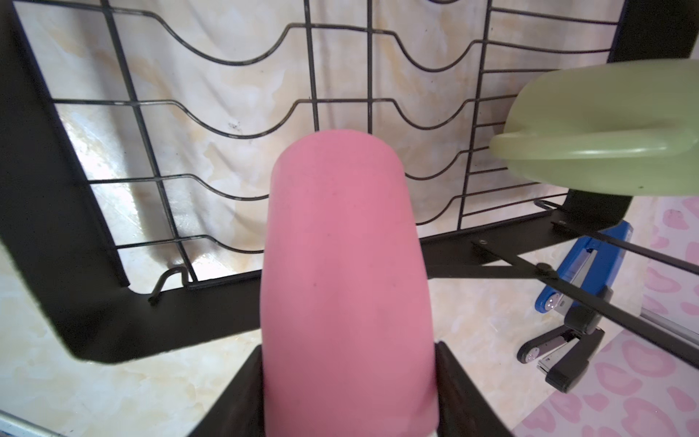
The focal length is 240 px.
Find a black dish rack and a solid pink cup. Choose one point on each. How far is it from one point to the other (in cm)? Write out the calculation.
Black dish rack: at (113, 325), depth ~ 12.9 cm
Solid pink cup: at (346, 313), depth ~ 7.2 cm
Difference across the image ~ 12.6 cm
Depth difference = 12.9 - 7.2 = 5.7 cm
Total distance = sqrt(difference across the image**2 + depth difference**2) = sqrt(12.6**2 + 5.7**2) = 13.8 cm
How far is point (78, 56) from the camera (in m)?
0.124
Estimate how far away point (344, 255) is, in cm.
7.9
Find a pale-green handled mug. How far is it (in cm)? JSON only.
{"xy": [600, 131], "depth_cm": 14.6}
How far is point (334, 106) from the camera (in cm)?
16.9
